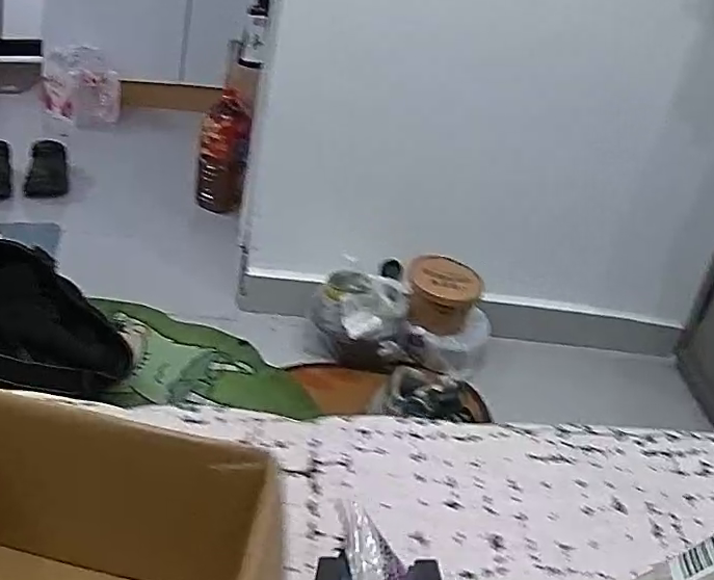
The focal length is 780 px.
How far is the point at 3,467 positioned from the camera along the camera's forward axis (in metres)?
0.32

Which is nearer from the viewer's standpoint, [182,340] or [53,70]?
[182,340]

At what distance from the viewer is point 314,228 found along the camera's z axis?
1425 millimetres

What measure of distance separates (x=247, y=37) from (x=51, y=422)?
1.39 m

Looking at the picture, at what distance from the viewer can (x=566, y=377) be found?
144.9 cm

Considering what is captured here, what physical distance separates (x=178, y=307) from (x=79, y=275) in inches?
9.10

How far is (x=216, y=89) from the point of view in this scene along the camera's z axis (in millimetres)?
2401

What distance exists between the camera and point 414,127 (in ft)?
4.38

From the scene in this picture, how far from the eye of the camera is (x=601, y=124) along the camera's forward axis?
1338 millimetres

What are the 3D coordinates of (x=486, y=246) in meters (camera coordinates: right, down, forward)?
(0.244, -0.084, 1.452)

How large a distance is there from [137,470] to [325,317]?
98.9 cm

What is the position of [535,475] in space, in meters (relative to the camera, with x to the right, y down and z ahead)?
(0.107, 0.109, 0.445)

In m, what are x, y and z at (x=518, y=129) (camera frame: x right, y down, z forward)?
(0.282, -0.289, 1.340)

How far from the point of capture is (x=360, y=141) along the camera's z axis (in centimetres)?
134.6

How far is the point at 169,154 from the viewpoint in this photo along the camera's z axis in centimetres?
207.9

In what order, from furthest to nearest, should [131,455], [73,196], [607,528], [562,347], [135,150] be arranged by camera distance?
[135,150], [73,196], [562,347], [607,528], [131,455]

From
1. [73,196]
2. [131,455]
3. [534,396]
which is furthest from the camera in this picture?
[73,196]

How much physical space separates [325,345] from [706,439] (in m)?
0.88

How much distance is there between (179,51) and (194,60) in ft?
0.20

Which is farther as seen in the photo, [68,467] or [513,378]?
[513,378]

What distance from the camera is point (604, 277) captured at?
1.49m

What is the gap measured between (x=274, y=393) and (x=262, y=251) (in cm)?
32.3
